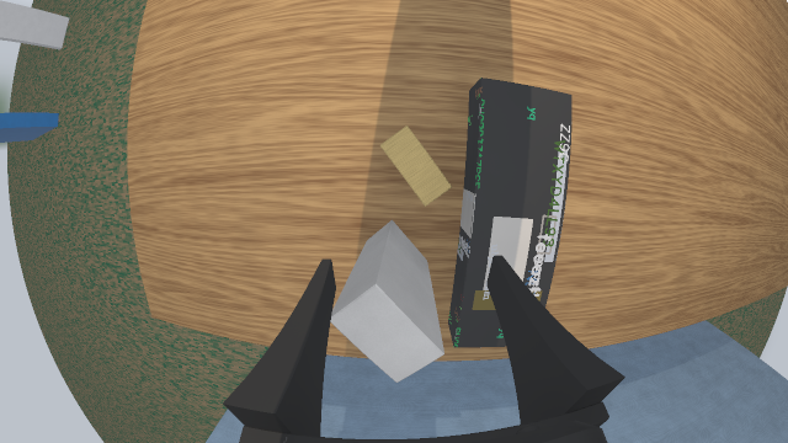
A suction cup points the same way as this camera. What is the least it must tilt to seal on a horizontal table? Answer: ~12 degrees
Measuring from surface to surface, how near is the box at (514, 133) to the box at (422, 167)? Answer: ~14 millimeters
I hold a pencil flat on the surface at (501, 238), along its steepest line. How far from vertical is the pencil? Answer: ~90 degrees
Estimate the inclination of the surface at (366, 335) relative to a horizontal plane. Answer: ~0 degrees
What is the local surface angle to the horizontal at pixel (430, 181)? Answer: ~0 degrees
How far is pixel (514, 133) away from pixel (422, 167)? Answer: ~76 millimeters
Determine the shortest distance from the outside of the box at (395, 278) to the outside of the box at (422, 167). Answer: ~32 millimeters
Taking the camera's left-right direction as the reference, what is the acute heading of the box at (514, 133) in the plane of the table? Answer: ~87 degrees
